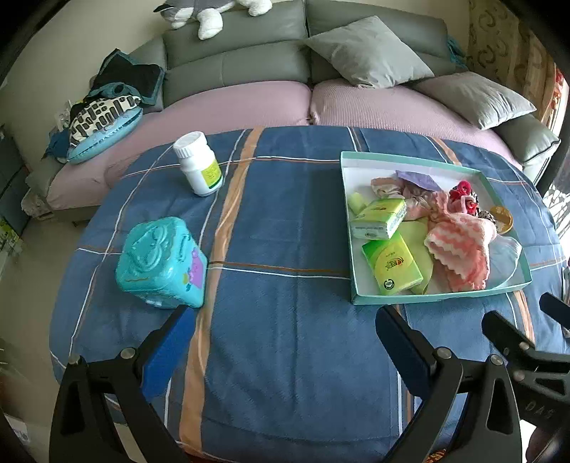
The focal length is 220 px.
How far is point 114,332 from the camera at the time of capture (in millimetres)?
209

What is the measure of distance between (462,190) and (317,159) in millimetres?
241

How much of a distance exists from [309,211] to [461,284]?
21.7 centimetres

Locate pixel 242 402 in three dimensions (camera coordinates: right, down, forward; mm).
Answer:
(-39, 148, 164)

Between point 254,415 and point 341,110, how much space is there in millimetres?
651

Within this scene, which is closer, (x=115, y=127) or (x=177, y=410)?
(x=177, y=410)

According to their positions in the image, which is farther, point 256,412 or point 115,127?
point 115,127

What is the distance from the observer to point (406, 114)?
0.46 metres

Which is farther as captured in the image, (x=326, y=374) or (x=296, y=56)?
(x=296, y=56)

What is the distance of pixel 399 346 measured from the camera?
79mm

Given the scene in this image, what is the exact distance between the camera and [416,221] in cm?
24.8

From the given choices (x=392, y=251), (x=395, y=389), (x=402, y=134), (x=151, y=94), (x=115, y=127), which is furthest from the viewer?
(x=151, y=94)

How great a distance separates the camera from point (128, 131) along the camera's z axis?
2.277 ft

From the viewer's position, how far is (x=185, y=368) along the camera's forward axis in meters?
0.19

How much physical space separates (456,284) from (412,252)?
0.07m

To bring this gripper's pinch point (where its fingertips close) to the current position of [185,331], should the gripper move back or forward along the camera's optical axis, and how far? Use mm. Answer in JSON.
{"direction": "back", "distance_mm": 34}

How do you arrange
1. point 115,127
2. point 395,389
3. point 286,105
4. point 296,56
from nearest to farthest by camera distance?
point 395,389, point 286,105, point 115,127, point 296,56

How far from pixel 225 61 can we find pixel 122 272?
1.05m

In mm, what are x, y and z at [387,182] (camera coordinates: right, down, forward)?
(141, -85, 266)

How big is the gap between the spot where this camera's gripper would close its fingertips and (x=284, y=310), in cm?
9.2

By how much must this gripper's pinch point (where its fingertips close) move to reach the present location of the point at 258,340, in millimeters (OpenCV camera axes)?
(-25, 60, 70)

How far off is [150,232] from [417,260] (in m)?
0.29

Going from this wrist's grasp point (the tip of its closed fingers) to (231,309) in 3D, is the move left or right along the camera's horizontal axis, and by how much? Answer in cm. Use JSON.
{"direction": "left", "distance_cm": 5.6}

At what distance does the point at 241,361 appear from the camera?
7.43 inches

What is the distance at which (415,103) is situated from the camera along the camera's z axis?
0.50 m

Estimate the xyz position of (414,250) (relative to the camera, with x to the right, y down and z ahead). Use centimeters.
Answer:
(15.0, 0.7, 22.1)

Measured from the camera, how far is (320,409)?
155 mm
